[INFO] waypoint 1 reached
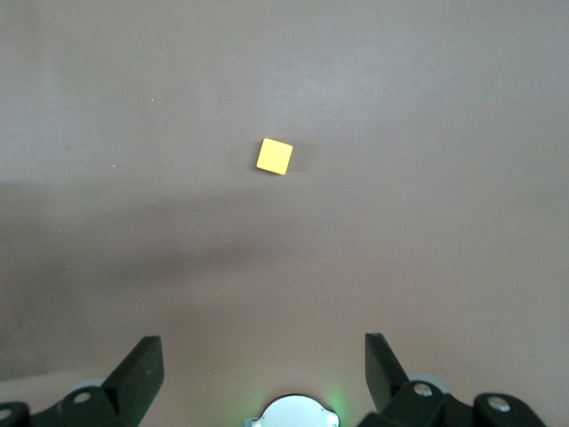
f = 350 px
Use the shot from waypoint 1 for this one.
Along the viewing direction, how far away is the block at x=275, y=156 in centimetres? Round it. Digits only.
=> 59
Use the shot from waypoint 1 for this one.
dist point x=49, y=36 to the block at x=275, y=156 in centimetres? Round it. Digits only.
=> 43
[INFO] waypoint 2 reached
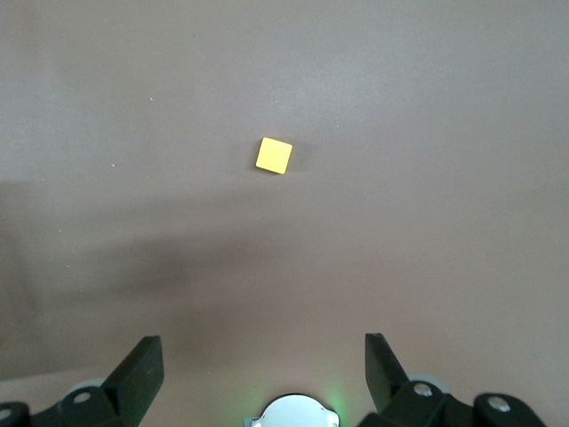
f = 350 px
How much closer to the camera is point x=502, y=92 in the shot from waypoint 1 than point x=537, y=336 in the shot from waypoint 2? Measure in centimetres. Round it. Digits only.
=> 11
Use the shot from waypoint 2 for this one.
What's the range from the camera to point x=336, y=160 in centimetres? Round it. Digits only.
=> 63
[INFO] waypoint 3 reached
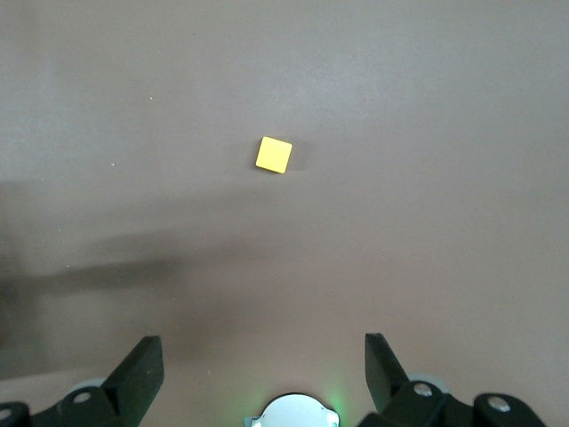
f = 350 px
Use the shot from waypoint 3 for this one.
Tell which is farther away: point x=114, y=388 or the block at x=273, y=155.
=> block at x=273, y=155
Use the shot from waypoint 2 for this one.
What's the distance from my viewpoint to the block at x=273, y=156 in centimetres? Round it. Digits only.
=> 59
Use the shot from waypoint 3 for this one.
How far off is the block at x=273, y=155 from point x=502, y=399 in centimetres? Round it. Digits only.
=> 52
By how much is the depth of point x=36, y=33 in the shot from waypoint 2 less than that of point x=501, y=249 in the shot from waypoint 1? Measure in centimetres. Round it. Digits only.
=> 11
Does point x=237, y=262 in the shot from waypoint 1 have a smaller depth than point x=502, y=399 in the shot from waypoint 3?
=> No.
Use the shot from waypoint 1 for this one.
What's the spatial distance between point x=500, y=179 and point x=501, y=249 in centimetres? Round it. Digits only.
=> 14
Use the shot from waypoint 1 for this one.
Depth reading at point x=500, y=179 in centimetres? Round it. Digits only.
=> 64
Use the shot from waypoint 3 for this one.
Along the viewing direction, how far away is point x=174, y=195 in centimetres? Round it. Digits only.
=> 63
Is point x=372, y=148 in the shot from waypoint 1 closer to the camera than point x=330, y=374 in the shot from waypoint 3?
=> Yes.
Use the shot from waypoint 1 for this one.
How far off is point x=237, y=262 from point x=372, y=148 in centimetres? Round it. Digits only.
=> 33
